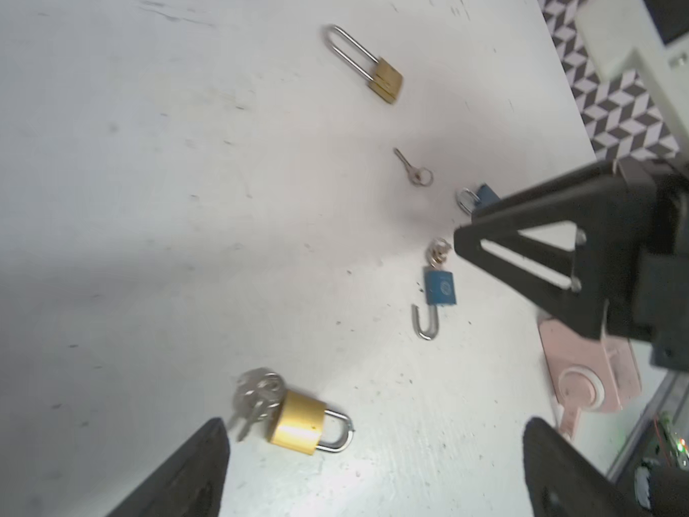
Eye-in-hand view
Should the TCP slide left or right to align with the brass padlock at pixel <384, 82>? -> right
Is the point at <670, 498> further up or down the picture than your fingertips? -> down
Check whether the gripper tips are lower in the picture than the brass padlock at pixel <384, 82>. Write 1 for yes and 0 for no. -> 1
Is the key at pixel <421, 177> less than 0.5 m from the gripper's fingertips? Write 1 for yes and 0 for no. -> 1
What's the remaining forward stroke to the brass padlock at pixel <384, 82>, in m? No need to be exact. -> 0.25
